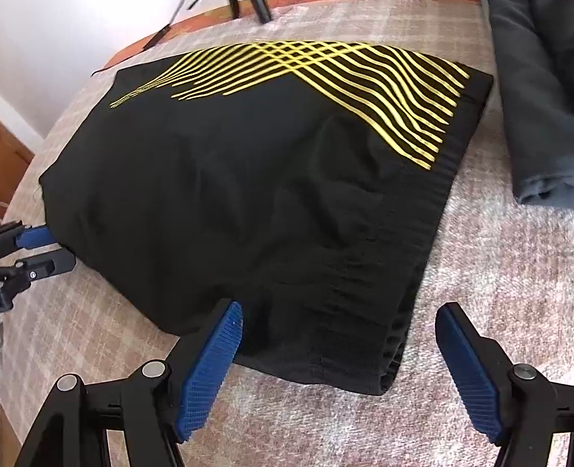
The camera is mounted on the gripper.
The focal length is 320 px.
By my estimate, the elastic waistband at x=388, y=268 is 124mm from the camera.
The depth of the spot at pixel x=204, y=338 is 90mm.
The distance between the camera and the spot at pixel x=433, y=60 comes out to 152mm.
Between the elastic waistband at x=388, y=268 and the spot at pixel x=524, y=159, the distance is 73mm.
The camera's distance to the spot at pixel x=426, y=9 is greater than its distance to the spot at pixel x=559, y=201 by 123mm.
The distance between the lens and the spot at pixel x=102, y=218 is 228mm.
